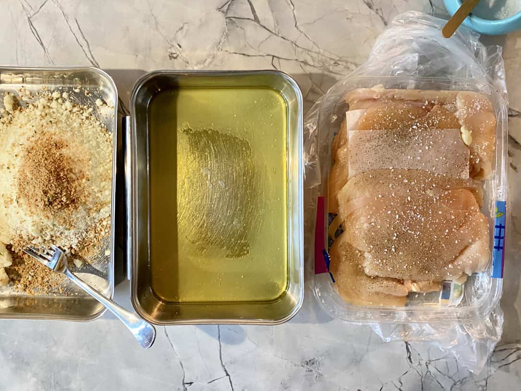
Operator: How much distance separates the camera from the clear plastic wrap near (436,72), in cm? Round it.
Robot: 50 centimetres.
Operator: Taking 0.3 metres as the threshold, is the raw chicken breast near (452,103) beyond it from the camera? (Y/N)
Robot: Y.
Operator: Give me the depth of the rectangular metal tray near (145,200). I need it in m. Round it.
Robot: 0.50 metres.
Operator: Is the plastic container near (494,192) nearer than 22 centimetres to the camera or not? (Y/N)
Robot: N.
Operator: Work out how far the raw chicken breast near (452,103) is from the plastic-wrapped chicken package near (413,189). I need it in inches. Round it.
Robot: 4 inches.
